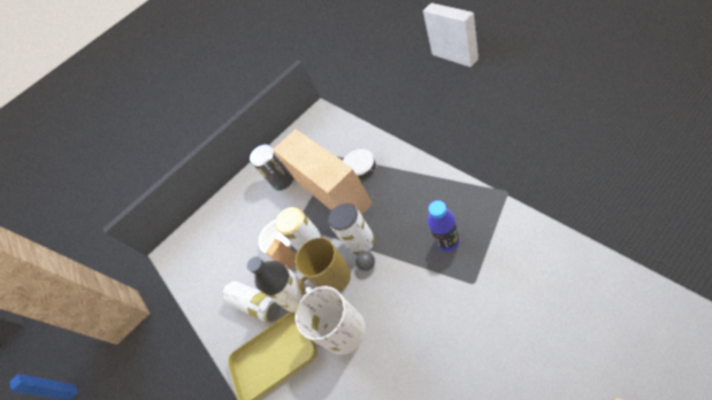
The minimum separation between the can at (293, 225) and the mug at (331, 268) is 3.8cm.
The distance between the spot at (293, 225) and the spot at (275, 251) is 7.8cm.
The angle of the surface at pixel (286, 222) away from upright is 90°.
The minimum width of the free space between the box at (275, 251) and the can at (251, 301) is 7.2cm.
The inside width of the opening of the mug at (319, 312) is 9.1cm.
